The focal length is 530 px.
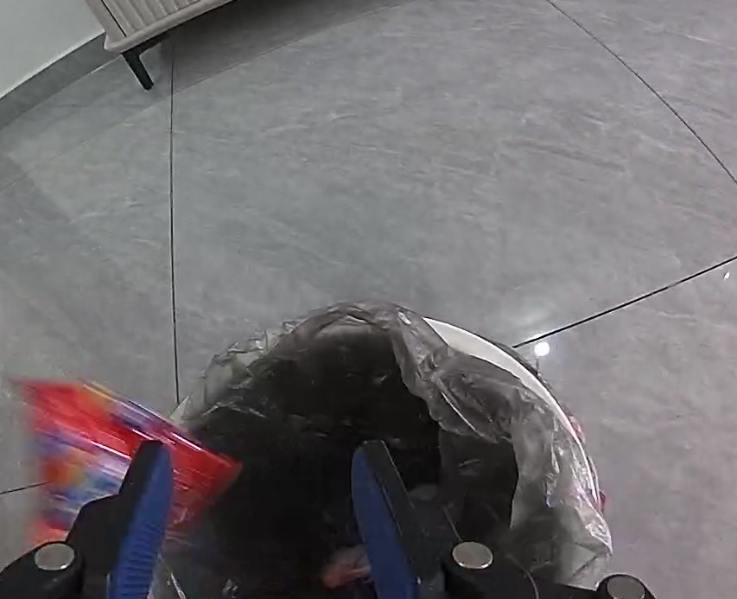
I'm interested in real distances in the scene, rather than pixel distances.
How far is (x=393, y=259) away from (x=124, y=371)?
0.383m

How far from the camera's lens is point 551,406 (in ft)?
0.750

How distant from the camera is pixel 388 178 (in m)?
0.727

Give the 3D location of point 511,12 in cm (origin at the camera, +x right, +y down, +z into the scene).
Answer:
(29.9, -54.3, 89.3)

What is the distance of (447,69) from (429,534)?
2.842 ft

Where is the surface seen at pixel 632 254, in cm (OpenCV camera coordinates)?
(32.0, -5.5, 58.1)

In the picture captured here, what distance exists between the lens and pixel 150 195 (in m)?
0.843

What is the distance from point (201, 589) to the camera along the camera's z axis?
0.249 meters

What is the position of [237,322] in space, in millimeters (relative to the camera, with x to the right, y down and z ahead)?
(-165, 29, 655)

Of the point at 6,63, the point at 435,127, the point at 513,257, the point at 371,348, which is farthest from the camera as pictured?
the point at 6,63

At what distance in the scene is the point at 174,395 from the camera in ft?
2.019

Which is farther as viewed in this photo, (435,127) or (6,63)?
(6,63)

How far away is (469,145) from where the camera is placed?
72.8 cm

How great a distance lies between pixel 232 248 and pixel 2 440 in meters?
0.462

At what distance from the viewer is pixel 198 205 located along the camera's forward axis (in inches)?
31.23

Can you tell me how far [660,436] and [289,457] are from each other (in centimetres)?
37.8

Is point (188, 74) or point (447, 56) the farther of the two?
point (188, 74)

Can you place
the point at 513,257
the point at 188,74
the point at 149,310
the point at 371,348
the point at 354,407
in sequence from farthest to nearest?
1. the point at 188,74
2. the point at 149,310
3. the point at 513,257
4. the point at 354,407
5. the point at 371,348

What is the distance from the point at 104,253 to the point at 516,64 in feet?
2.479

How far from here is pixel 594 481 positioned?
21.0cm

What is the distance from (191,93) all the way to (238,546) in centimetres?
94.5

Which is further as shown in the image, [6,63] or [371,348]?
[6,63]

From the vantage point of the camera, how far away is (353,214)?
2.315 ft
